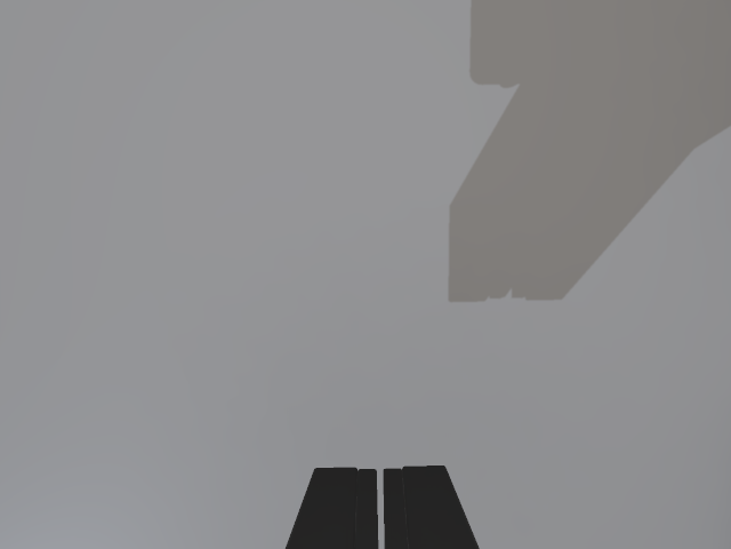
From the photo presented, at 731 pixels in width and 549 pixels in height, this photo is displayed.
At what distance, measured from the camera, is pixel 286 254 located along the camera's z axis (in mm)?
98

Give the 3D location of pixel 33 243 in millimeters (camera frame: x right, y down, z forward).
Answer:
(-48, -5, 98)

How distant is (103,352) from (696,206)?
0.297ft

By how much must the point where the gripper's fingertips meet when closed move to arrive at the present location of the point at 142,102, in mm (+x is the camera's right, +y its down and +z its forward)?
(-33, -55, 6)

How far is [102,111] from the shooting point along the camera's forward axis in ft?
0.303

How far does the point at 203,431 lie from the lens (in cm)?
10.7

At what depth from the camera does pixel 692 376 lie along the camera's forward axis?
0.103 metres

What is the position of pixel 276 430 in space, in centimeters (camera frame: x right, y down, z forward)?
(-1.4, 2.5, 10.7)

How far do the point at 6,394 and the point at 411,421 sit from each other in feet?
0.209

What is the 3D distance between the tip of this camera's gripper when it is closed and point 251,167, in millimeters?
50

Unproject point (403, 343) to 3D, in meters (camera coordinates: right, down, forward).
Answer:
(0.006, 0.011, 0.102)

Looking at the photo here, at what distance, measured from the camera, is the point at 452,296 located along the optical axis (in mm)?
100

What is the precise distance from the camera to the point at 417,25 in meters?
0.089

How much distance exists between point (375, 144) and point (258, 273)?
2.6cm

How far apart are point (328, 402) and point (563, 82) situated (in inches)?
2.30

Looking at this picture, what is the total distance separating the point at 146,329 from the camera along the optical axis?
102mm

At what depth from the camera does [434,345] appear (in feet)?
0.335

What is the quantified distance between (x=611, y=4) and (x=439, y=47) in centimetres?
2.3

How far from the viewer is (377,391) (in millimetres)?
104
